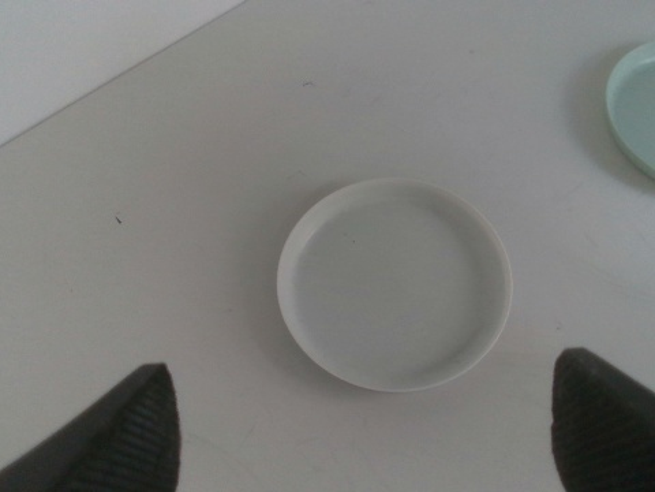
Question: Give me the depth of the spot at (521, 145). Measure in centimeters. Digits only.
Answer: 58.9

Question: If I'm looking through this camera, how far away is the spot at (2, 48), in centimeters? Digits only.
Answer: 54.0

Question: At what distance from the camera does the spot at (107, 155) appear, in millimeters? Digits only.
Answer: 606

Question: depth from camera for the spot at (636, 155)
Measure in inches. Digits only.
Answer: 21.8

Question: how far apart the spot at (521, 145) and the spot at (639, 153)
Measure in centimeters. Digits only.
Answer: 10.4

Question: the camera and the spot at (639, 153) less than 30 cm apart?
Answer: No

